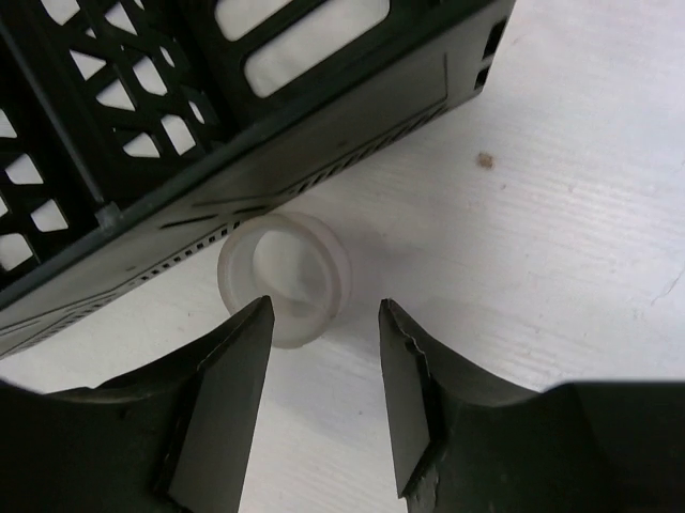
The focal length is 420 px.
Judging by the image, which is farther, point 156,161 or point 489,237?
point 489,237

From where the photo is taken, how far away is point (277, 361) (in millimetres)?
185

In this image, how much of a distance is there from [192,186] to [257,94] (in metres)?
0.096

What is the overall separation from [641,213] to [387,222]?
8.6 centimetres

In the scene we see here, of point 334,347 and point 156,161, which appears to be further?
point 334,347

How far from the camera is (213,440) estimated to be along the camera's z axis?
8.6 cm

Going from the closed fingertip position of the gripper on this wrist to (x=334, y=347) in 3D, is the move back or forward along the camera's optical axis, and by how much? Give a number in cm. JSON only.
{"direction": "forward", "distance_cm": 2.7}

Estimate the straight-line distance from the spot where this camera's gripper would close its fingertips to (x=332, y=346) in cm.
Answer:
3.3

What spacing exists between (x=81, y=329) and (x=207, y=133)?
133 mm

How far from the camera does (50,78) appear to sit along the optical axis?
88 millimetres

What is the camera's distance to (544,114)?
140 millimetres

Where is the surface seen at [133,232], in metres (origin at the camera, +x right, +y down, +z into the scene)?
(-0.045, -0.007, 0.090)

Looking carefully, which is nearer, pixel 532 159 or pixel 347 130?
pixel 347 130

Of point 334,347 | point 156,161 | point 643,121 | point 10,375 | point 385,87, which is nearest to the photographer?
point 385,87

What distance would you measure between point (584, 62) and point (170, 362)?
0.151m

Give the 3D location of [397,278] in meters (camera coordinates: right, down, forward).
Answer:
(0.021, 0.006, 0.164)

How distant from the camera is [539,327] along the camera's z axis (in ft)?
0.507

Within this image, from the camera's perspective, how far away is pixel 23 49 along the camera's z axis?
0.280 feet

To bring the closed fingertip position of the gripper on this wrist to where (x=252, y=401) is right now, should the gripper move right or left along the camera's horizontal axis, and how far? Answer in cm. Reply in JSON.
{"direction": "left", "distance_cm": 2.0}

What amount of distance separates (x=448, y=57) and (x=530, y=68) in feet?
0.249

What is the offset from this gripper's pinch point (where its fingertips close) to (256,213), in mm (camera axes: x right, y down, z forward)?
(-25, -35, 5)

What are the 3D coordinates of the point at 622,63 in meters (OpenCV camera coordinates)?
(0.089, -0.064, 0.132)

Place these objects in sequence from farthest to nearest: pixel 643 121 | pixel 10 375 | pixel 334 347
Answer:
pixel 10 375 > pixel 334 347 > pixel 643 121

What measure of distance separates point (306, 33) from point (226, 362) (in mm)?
122

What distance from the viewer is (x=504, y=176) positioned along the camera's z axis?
147mm

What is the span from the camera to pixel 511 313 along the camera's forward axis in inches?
6.15

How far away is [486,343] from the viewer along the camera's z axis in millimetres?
161
